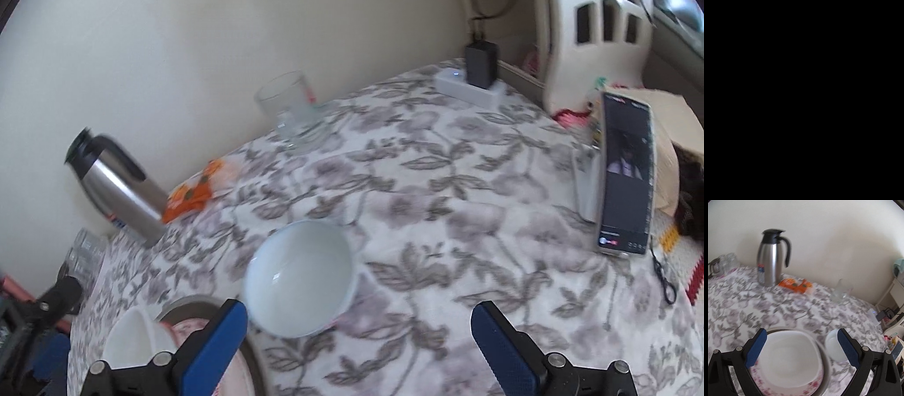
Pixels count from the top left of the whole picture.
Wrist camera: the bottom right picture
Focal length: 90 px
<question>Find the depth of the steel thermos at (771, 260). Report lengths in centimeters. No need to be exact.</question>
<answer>35 cm</answer>
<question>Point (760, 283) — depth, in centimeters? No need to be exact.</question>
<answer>42 cm</answer>
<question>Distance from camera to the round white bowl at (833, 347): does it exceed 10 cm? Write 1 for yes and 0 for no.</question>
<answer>1</answer>
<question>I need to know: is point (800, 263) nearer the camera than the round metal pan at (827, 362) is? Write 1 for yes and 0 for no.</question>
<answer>0</answer>
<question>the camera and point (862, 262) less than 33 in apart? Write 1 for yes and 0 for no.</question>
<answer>1</answer>
